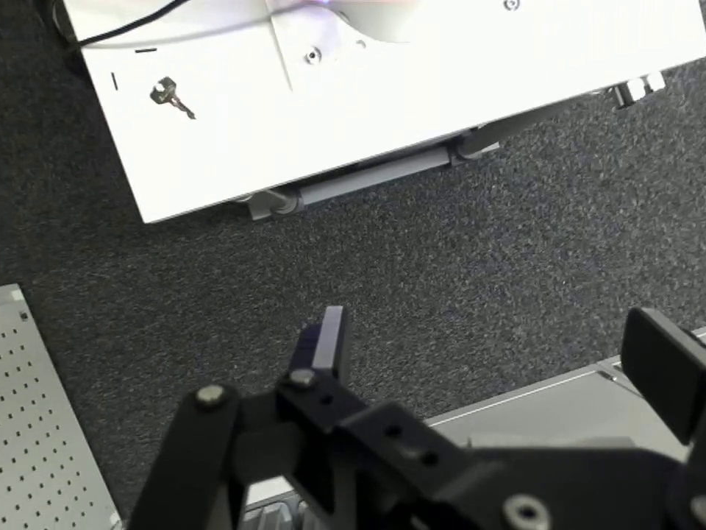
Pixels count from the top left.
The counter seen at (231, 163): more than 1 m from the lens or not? no
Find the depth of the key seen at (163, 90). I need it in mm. 486 mm
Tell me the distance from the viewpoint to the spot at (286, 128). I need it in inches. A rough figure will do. 19 in
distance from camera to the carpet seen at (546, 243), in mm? 1290 mm
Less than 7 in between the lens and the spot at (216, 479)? yes
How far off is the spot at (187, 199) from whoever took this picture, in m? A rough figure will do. 0.49 m
